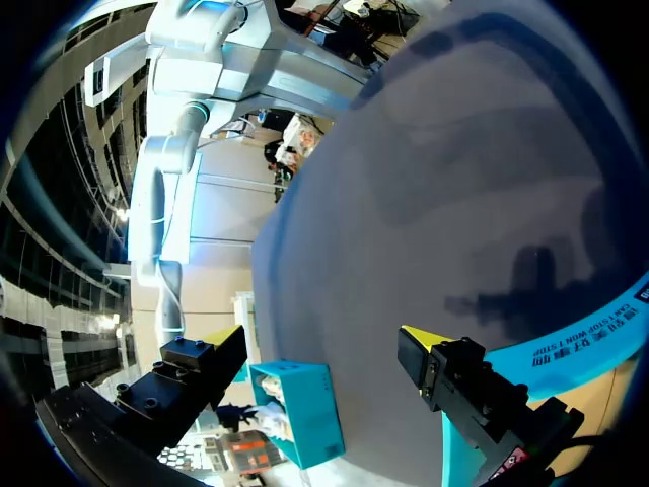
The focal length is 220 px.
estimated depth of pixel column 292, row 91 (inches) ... 26
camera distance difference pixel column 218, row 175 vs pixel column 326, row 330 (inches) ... 75
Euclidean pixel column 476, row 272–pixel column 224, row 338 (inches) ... 12
